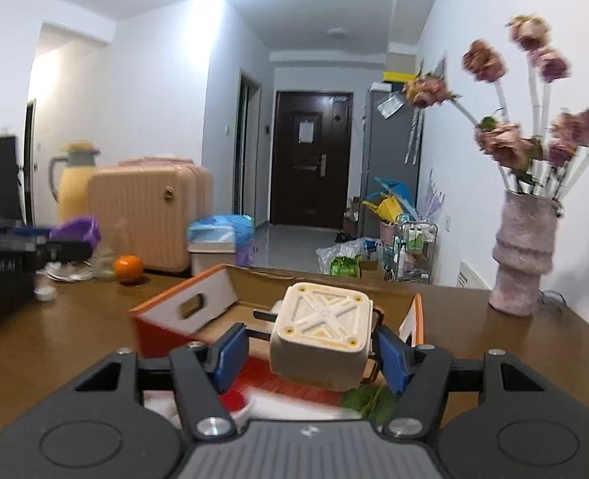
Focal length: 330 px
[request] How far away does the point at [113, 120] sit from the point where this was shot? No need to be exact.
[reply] Approx. 284 centimeters
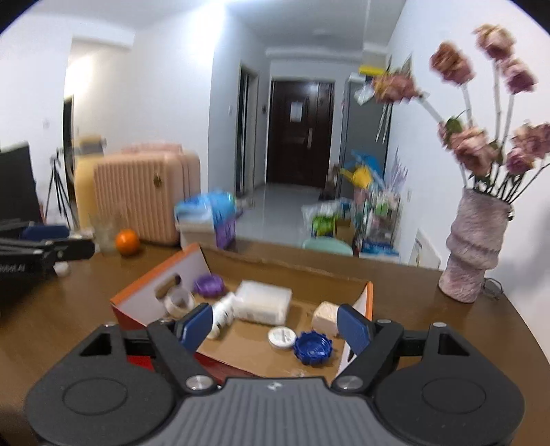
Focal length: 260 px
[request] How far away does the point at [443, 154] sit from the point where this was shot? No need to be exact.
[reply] Approx. 102 centimeters
